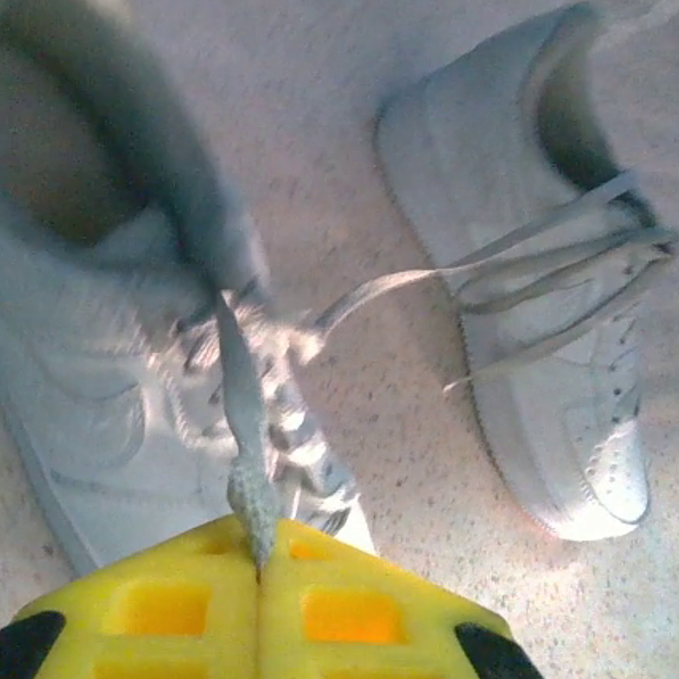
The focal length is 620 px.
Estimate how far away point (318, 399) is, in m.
0.30
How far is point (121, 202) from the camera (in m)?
0.21
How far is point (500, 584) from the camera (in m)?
0.35
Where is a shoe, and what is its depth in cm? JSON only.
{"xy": [543, 236], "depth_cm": 29.4}
